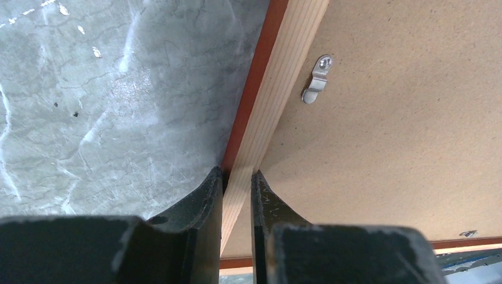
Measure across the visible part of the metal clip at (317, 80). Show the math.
True span ≈ 2.3 cm
Opposite edges: (308, 103), (328, 55)
Span in the image = √((328 − 308)² + (103 − 55)²) = 52 px
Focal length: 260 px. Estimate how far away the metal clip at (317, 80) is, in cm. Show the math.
Distance = focal length × true span ÷ span in the image = 260 × 2.3 ÷ 52 = 11.5 cm
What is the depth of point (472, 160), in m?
0.19
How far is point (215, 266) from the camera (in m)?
0.10
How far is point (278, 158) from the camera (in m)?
0.15
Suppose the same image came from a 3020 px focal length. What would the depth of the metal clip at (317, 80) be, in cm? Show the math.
Distance = focal length × true span ÷ span in the image = 3020 × 2.3 ÷ 52 = 133.6 cm
